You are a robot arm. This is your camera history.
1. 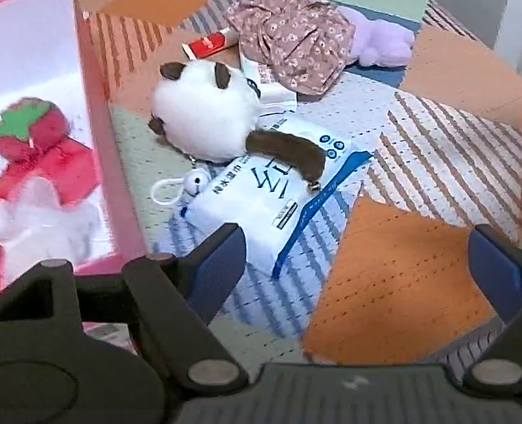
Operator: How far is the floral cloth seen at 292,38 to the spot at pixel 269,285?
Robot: 0.188 metres.
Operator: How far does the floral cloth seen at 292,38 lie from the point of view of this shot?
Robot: 0.358 metres.
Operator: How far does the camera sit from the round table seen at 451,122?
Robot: 0.381 metres.
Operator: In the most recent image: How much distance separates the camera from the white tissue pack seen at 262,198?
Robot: 0.324 metres.
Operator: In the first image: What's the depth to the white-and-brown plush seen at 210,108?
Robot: 0.327 metres.
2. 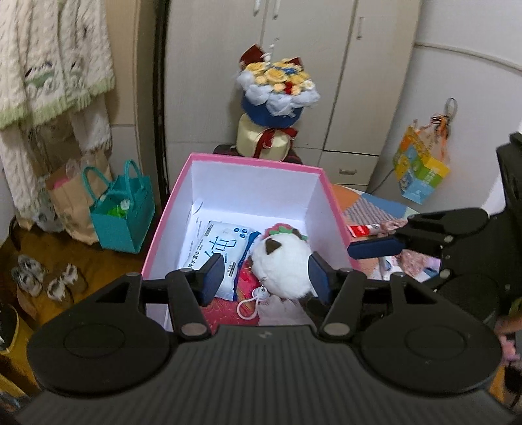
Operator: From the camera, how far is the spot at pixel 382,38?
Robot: 0.787 metres.
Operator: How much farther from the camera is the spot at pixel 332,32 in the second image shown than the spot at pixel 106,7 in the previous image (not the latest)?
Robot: 0.241 metres.
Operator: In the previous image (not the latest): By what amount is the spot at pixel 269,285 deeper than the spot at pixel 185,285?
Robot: 0.197 metres.
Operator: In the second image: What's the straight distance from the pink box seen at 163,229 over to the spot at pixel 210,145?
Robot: 0.815 metres.
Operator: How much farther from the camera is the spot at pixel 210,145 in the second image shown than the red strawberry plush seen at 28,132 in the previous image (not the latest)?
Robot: 0.651 metres.
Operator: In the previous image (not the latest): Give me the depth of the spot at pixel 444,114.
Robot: 0.385 metres.
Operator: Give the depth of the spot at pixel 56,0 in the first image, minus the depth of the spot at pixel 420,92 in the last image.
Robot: -0.494 metres.
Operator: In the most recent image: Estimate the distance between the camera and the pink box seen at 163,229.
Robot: 0.242 metres.
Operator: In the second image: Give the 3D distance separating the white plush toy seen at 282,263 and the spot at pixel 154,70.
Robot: 0.990 metres.
